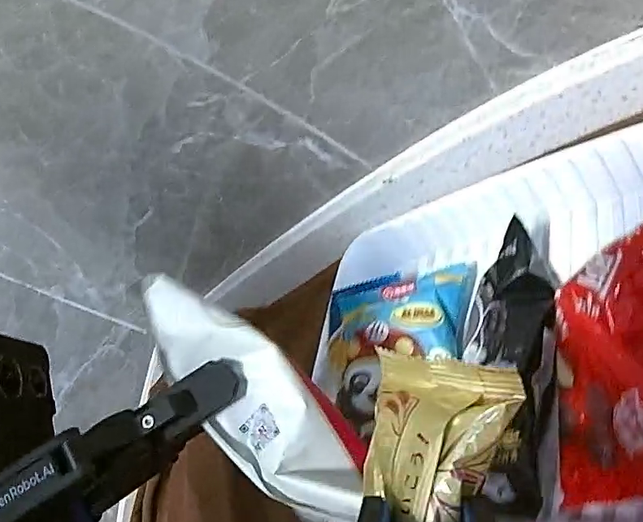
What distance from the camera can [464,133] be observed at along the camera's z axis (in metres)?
0.264

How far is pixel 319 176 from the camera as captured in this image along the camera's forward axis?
0.338 m

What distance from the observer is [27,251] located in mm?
505

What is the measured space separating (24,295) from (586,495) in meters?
0.655

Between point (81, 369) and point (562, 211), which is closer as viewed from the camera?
point (562, 211)

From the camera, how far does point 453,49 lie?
0.231 metres

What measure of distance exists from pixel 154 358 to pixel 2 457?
1.508 ft

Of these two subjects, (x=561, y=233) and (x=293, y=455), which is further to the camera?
(x=561, y=233)

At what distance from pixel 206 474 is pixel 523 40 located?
0.460m

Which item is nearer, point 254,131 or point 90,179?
point 254,131

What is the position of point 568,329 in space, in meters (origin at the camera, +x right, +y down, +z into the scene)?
(0.086, 0.022, 0.158)

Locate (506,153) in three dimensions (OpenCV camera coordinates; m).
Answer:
(0.099, -0.064, 0.260)

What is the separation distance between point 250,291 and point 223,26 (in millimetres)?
276

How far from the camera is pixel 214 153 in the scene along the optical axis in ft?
1.104

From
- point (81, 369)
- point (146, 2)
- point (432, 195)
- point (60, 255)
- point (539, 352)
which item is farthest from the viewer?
point (81, 369)

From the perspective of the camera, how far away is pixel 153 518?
522 millimetres

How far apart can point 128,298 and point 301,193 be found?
31.5cm

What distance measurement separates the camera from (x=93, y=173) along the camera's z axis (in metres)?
0.371

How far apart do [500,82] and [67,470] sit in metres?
0.260

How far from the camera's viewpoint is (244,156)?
334mm

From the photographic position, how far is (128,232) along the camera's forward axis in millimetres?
443

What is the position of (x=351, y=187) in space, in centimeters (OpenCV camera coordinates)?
(1.9, -5.0, 33.9)

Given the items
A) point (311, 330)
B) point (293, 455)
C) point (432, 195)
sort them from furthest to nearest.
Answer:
point (311, 330) → point (432, 195) → point (293, 455)
